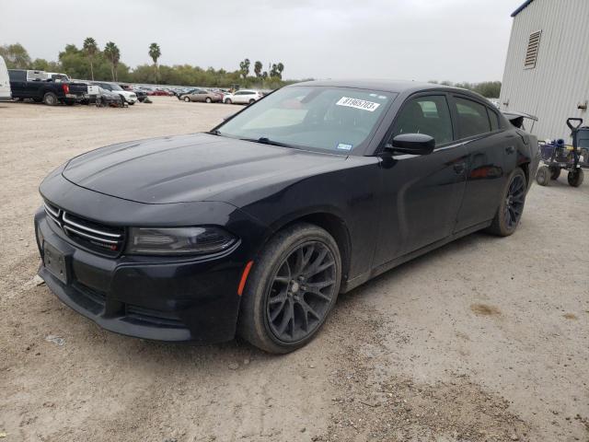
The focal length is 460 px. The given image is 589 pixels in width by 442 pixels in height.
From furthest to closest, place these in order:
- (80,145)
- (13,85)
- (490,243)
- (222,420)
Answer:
(13,85) > (80,145) > (490,243) > (222,420)

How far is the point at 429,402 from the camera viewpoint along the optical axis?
2.32 metres

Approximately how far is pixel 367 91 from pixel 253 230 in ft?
5.81

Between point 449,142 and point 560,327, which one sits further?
point 449,142

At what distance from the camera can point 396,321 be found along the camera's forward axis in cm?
310

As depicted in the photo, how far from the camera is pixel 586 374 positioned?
103 inches

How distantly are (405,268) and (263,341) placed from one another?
1.90 m

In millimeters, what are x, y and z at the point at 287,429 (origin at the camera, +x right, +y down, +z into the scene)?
(-32, 957, 2104)

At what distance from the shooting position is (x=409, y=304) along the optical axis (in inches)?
132

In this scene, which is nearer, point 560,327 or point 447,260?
point 560,327

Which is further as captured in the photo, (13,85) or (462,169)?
(13,85)

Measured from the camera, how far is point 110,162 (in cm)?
285

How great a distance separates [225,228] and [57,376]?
3.89 ft

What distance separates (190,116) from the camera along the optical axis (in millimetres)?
22188

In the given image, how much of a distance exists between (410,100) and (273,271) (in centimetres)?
180

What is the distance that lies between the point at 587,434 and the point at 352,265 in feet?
4.87

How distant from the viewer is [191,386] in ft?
7.77

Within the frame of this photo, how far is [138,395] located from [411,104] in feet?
8.64

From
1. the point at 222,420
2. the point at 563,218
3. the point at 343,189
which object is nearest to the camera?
the point at 222,420

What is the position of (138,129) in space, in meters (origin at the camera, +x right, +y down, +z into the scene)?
(-4.91, -2.88, 14.41)

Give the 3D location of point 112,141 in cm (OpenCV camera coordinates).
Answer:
(-438, -192, 1104)

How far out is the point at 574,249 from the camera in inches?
187

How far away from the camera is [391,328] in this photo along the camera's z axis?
302cm
